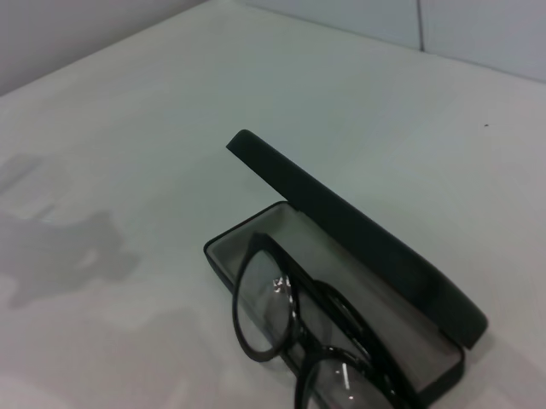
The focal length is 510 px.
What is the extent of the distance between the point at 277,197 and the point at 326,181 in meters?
0.04

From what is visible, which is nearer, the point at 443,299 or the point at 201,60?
the point at 443,299

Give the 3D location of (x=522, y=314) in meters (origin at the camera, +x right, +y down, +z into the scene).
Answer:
(0.128, 0.057, 0.274)

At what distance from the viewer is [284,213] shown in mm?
351

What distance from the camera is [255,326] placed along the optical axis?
29.2cm

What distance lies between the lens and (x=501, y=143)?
1.245 feet

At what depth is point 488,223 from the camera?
12.81 inches

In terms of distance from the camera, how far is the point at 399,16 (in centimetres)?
50.5

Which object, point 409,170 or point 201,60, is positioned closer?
point 409,170

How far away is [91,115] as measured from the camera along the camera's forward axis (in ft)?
1.90

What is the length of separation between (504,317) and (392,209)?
0.348 ft

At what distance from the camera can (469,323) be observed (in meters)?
0.24

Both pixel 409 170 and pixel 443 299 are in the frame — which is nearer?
pixel 443 299

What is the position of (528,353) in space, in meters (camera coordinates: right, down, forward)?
(0.123, 0.073, 0.258)

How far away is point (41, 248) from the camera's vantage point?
1.333 ft

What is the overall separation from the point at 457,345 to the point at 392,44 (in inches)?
14.42

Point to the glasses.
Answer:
(286, 327)

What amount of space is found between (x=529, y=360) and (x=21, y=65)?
705mm

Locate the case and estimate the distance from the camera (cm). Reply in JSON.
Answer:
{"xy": [358, 247], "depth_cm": 23.5}
